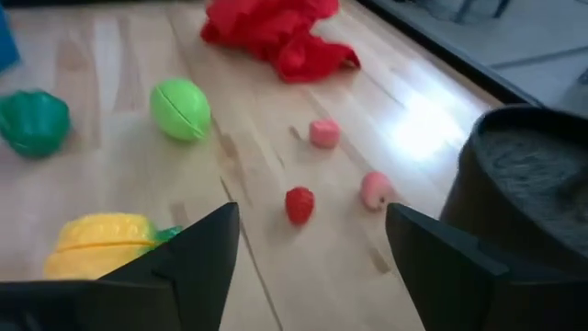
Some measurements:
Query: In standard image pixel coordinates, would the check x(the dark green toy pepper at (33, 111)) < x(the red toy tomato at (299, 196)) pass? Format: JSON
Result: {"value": "yes"}
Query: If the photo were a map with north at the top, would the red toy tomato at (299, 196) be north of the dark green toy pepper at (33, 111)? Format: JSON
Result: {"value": "no"}
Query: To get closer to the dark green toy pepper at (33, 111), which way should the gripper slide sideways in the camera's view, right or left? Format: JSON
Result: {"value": "left"}
